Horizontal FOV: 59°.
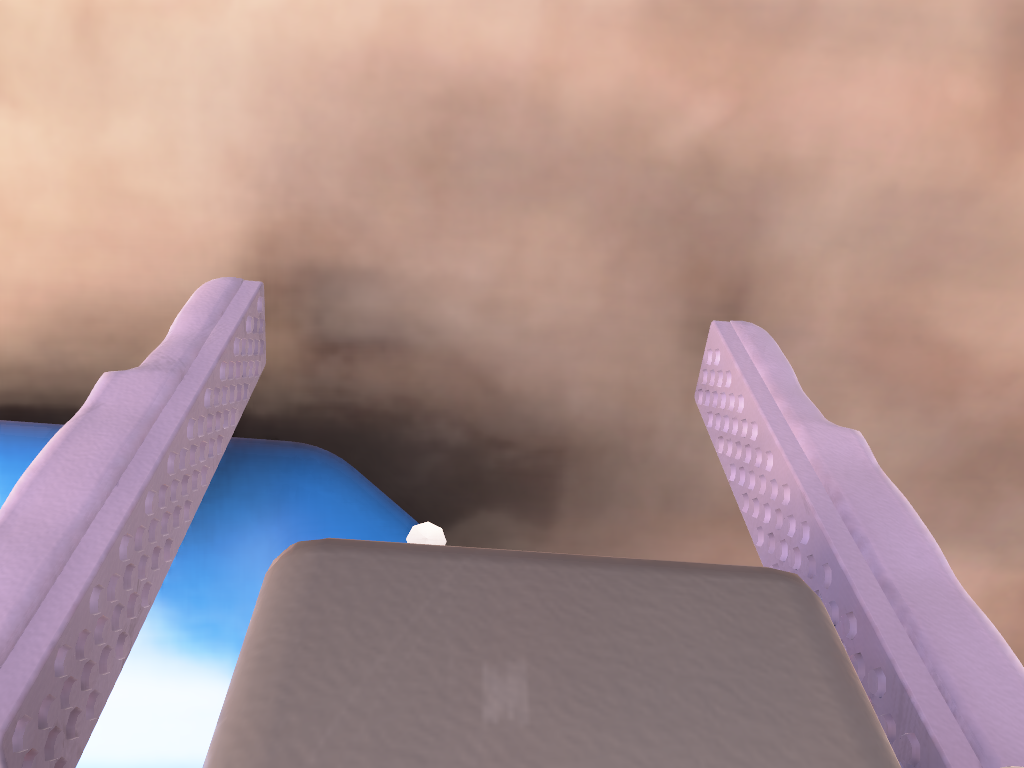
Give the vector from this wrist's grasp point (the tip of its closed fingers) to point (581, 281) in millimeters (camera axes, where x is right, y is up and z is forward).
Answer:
(18, 12, 7)

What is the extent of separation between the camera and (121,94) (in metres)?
0.157

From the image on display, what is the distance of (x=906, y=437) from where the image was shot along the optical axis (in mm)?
195

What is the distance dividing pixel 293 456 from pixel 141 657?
41 mm

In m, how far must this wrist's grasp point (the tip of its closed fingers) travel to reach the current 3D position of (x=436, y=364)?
0.019

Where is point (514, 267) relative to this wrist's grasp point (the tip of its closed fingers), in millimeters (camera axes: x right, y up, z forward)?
(5, 14, 6)

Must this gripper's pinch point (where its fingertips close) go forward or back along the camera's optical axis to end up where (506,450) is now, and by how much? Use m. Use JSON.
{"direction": "forward", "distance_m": 0.025}

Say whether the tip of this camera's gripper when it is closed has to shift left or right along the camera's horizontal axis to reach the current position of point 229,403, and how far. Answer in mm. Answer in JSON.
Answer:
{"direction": "left", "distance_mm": 40}

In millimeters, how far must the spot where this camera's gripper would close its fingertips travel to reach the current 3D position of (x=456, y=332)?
14

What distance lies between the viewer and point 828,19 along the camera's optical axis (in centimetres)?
15.4

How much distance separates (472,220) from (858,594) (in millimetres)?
99

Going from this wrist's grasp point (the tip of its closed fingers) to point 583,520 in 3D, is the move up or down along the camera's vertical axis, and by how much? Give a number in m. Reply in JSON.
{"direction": "down", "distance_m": 0.039}

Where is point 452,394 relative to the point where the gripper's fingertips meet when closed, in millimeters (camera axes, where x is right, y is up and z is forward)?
(-8, -10, 19)

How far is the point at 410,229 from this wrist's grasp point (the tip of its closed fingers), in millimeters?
26

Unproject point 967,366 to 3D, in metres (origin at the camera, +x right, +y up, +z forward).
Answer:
(0.094, 0.004, 0.187)

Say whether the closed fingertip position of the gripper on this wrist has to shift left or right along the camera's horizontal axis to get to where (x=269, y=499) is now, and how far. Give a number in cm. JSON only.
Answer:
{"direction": "left", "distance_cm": 3.5}

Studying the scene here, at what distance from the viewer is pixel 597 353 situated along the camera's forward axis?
18.3 cm

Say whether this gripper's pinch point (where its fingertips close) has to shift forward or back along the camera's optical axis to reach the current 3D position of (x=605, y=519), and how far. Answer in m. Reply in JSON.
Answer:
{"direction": "forward", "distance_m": 0.035}

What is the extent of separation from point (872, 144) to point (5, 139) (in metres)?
0.155

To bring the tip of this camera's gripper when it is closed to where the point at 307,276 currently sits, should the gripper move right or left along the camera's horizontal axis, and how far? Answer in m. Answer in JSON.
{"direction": "left", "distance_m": 0.035}
